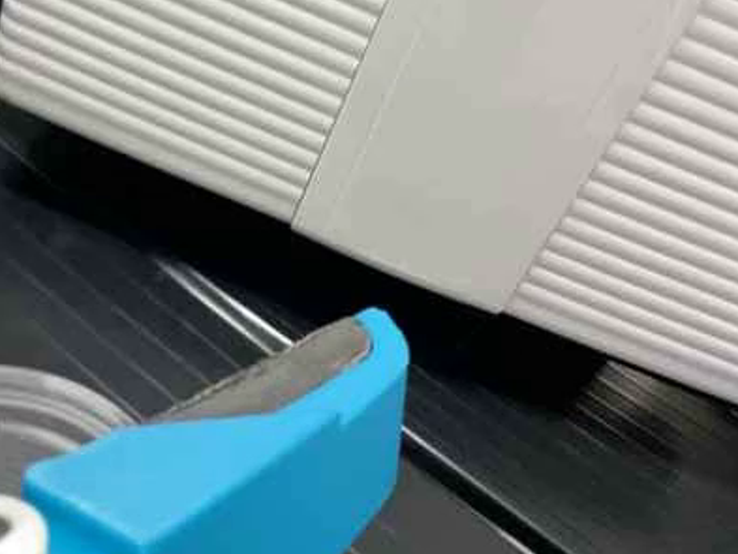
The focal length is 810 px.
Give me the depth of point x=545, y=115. It's roughly 27.0 cm from the lens.
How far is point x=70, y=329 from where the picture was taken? Around 27.6 cm.
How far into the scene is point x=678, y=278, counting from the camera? I'd say 29.8 cm.
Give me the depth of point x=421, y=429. The depth is 30.8 cm.
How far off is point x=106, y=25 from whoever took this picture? Point x=106, y=25 sits about 27.6 cm away.
